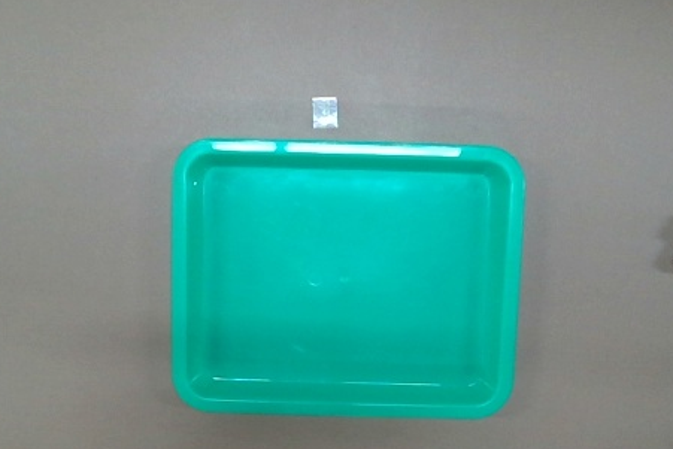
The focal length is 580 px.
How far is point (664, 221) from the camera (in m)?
0.575
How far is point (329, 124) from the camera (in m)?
0.565
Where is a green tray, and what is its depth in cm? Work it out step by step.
Location: (346, 273)
Edge pixels: (173, 274), (518, 282)
Span in the image = √((518 - 173)² + (282 - 274)²) = 345 px
Real span ≈ 33.1 cm
Depth = focal length · real span / span in the image = 580 · 33.1 / 345 = 55.6 cm
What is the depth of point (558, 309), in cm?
58.9
